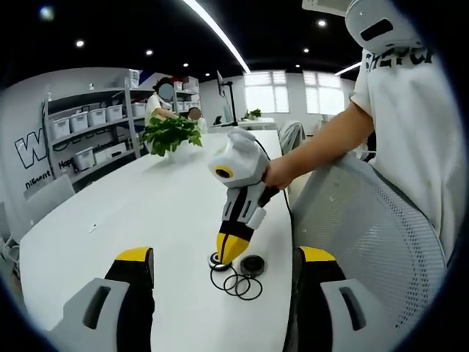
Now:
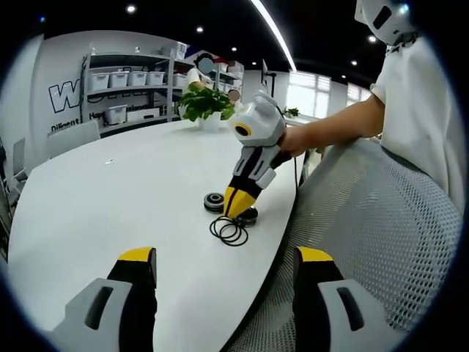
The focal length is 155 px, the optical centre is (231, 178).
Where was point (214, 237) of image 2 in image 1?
[229, 296]
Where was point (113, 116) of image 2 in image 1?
[82, 162]
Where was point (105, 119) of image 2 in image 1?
[75, 165]
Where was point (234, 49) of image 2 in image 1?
[185, 65]
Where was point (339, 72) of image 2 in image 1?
[293, 62]
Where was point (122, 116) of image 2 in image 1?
[90, 159]
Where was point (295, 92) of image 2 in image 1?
[253, 92]
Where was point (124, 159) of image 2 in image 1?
[106, 221]
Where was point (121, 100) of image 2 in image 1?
[85, 142]
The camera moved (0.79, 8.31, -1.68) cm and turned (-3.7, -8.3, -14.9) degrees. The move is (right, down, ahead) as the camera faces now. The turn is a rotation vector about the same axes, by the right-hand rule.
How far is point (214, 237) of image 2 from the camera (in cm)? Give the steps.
Same point in image 1: (229, 296)
Lens distortion: too large to triangulate
Estimated depth ≈ 22.3 cm
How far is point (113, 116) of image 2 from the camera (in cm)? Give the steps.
Same point in image 1: (82, 162)
Lens distortion: too large to triangulate
Estimated depth ≈ 164.0 cm
